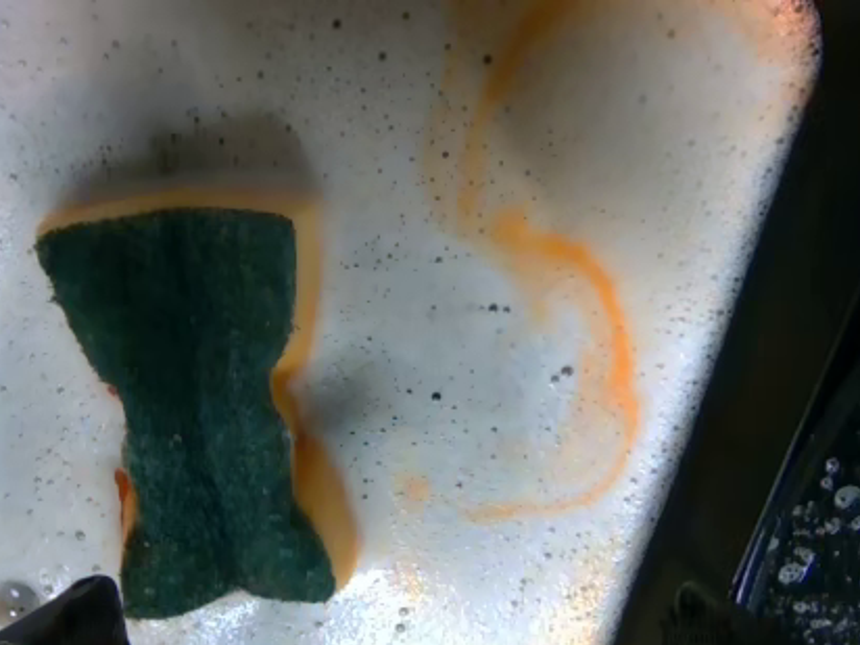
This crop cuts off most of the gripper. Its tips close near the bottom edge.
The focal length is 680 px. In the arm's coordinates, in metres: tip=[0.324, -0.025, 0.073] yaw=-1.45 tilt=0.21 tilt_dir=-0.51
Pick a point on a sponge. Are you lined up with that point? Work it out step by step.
Sponge: at (170, 268)
Spot straight below the gripper: (352, 424)
Gap right in the picture ≈ -0.034 m
Gap up in the picture ≈ 0.043 m
Picture right, in the arm's axes = (cos(yaw), sin(yaw)) = (cos(-1.45), sin(-1.45)) = (0.121, -0.993)
Picture up, in the arm's axes = (-sin(yaw), cos(yaw)) = (0.993, 0.121)
Move = gap right * picture right + gap up * picture up = -0.034 * (0.121, -0.993) + 0.043 * (0.993, 0.121) = (0.039, 0.039) m
Goal = tip + move = (0.324, -0.025) + (0.039, 0.039) = (0.363, 0.014) m
Distance to move = sqrt(0.039^2 + 0.039^2) = 0.055 m
Lined up (within 0.02 m)? 0.055 >= 0.02, so no
